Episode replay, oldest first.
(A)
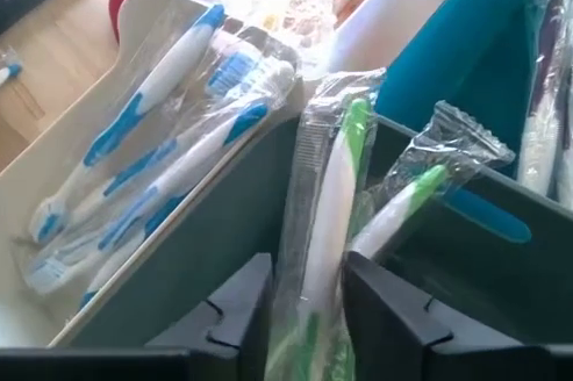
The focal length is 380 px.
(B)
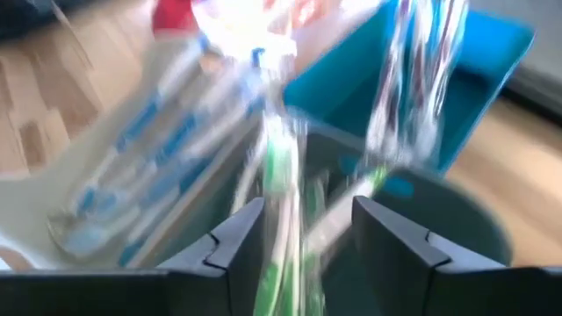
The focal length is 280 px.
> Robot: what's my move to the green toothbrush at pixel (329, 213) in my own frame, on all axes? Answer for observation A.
Right by 0.6 centimetres, up by 1.0 centimetres, forward by 1.5 centimetres.
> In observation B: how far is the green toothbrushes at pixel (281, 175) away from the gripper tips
Roughly 4.9 centimetres.
